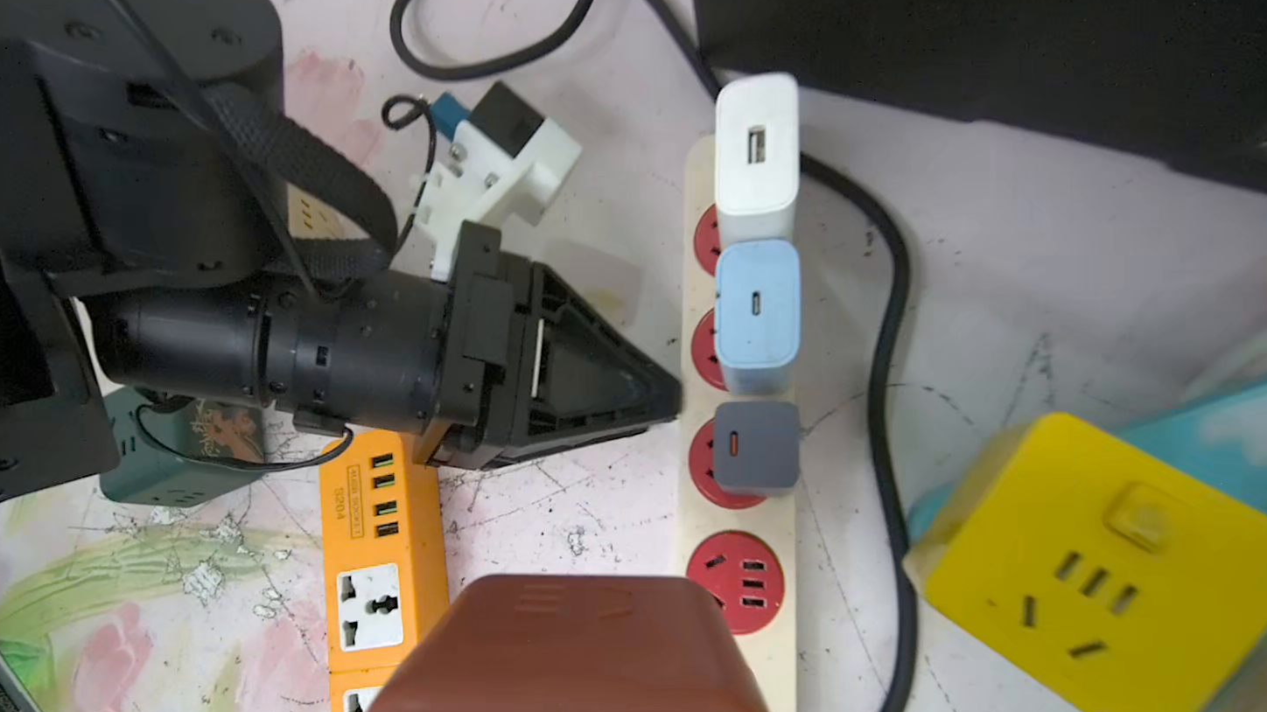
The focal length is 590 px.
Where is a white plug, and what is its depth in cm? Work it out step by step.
Pixel: (759, 147)
Edges: (716, 161), (799, 161)
Size in pixels = 799 - 716 = 83 px
True size ≈ 2.6 cm
Depth = focal length × true size / size in pixels = 590 × 2.6 / 83 = 18.5 cm
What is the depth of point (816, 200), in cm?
27.5
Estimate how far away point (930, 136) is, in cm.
26.4
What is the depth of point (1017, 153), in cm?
25.3
